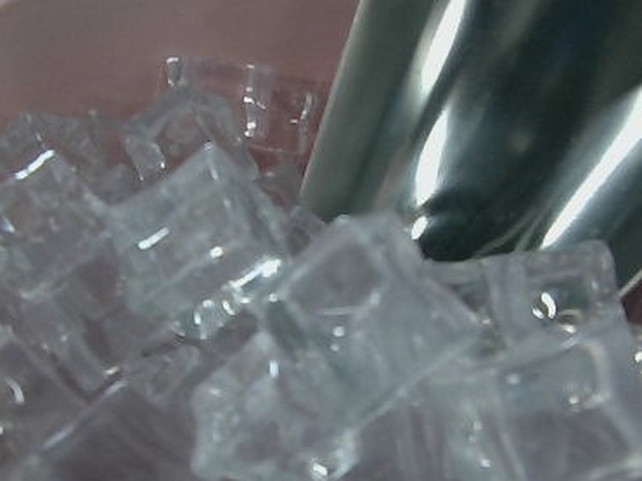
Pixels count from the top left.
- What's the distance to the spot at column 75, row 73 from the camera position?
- around 215 mm
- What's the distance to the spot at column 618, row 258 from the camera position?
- around 177 mm
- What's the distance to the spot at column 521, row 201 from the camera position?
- around 183 mm
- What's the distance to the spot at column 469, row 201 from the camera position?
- around 186 mm
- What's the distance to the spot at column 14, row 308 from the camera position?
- around 157 mm
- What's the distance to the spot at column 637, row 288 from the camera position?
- around 180 mm
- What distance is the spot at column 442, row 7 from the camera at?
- around 186 mm
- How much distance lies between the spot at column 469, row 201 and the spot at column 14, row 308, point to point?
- around 101 mm
